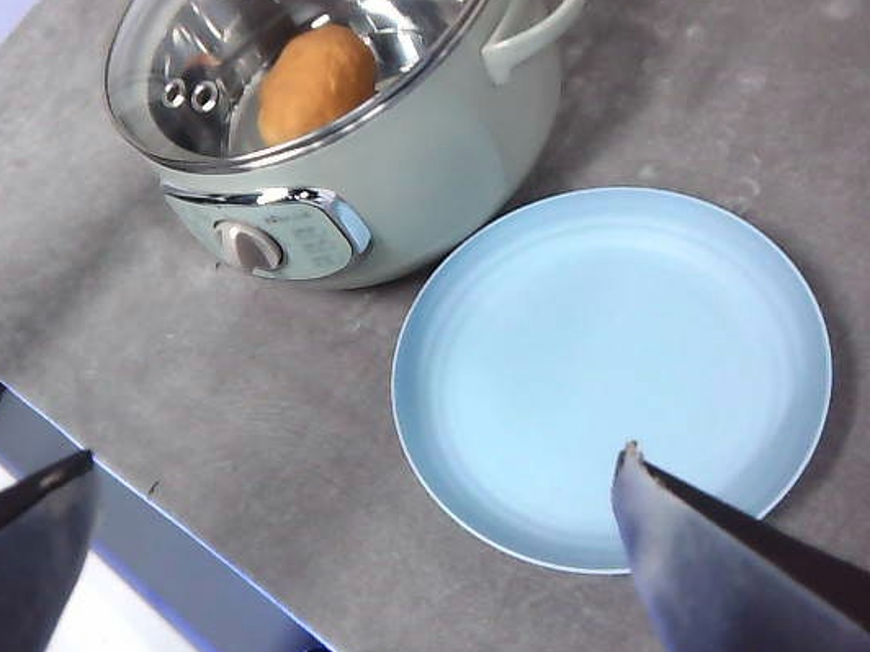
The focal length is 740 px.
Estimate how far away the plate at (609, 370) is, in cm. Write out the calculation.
True size: about 20.1 cm
Edges: (407, 458), (812, 292)
Apparent size = sqrt((812 - 407)^2 + (458 - 292)^2) = 438 px
Distance from the camera = focal length * true size / apparent size = 740 * 20.1 / 438 = 34.0 cm
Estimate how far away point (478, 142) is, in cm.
37.2
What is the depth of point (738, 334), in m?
0.35
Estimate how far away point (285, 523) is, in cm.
40.8
